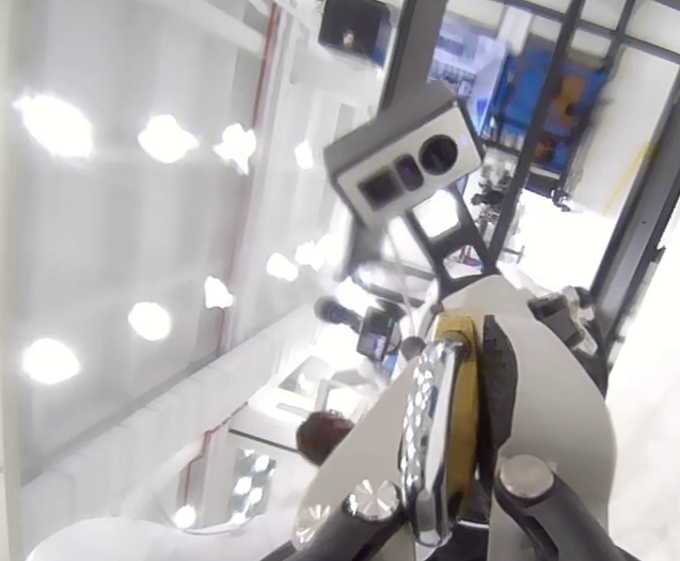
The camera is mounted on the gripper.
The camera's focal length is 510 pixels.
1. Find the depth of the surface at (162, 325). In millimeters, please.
The depth is 5363 mm.
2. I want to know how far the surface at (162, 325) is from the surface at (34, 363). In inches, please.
Estimated: 48.6 in.
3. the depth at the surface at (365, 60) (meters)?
Around 4.852 m.
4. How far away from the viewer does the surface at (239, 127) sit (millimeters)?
I'd estimate 5678 mm.
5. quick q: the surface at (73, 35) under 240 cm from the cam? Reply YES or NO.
NO
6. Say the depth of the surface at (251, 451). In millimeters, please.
Close to 5918 mm.
